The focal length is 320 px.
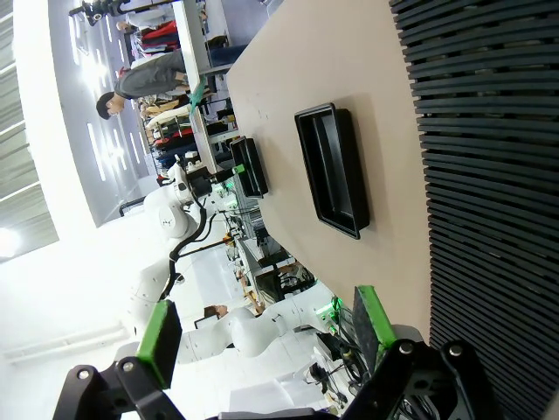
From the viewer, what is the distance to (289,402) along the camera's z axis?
1.286m

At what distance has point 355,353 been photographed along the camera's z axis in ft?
3.332

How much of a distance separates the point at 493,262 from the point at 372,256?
0.252 metres

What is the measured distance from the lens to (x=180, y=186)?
0.936 m

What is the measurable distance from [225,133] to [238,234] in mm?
968

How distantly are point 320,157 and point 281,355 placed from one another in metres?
3.142

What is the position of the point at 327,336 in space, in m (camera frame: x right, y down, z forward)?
(0.195, 0.493, 1.238)

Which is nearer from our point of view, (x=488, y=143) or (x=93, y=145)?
(x=488, y=143)

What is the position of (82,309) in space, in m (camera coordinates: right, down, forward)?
(-2.758, 1.284, 3.681)

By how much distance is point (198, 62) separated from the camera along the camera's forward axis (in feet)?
5.564

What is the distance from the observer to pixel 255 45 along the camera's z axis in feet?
2.127

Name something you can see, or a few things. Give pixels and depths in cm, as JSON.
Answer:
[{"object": "long ribbed rack", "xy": [489, 175], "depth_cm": 20.5}]

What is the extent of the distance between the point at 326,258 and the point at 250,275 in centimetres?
208.6

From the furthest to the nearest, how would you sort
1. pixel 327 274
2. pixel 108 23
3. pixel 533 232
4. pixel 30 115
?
1. pixel 108 23
2. pixel 30 115
3. pixel 327 274
4. pixel 533 232

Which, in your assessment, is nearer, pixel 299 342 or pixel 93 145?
pixel 299 342

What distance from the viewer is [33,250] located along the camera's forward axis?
10.910 feet

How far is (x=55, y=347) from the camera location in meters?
3.600

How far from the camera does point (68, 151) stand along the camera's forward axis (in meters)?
3.313
